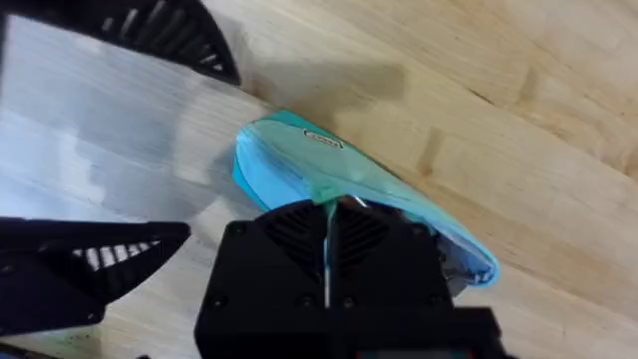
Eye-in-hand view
**Can you tell how far the bag at [290, 165] is from the camera? Measure in cm. Number only.**
22.3

**At what distance from the camera does pixel [478, 63] appear? Measure in cm. Number only.**
33.4

**Is pixel [16, 80] or pixel [556, 39] the nearer one?**
pixel [16, 80]

**From where the camera sits, does pixel [201, 162] lie nearer than pixel [205, 59]? (yes/no)**
no

**More than 20cm between the camera and pixel [469, 272]? (yes/no)**
yes

**Give the depth of pixel [610, 247] relative to the camera. Measure in cm. Number only.**
39.5

**Distance of pixel [201, 162] relative to pixel [478, 63]? Measure in cm. Number only.**
26.4

